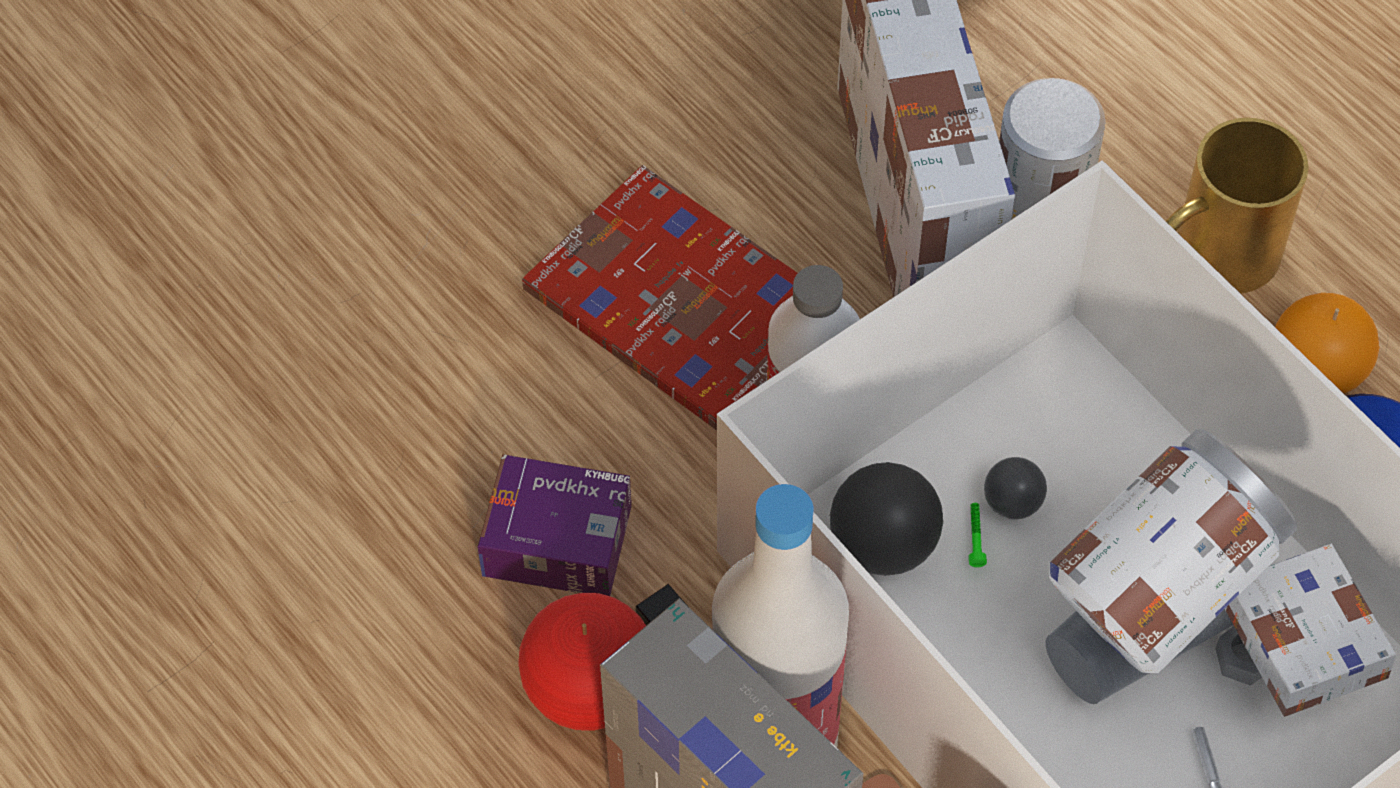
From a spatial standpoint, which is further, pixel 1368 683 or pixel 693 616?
pixel 1368 683

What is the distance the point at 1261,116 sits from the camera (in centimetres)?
197.8

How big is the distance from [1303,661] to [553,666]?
1.447ft

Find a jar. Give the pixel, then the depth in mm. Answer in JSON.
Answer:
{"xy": [1173, 550], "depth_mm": 1613}

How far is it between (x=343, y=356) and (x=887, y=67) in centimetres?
40.9

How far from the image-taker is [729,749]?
59.84 inches

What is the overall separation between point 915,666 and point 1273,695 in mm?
229

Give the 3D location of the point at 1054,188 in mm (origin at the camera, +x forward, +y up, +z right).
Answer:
(1841, 134, 230)

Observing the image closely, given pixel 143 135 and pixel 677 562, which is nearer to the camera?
pixel 677 562

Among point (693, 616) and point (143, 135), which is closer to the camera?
point (693, 616)

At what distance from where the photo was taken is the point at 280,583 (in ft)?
5.878

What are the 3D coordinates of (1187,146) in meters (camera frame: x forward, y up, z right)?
(1.965, 0.172, 0.338)

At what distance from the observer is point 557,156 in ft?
6.441

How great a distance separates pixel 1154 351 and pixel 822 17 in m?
0.377

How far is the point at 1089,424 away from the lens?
6.055 ft

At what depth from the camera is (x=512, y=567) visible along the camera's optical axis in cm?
177.4

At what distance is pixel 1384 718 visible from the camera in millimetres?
1736

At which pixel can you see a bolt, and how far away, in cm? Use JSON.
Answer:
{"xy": [977, 553], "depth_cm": 178.4}

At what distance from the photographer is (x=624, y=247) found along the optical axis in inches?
75.11
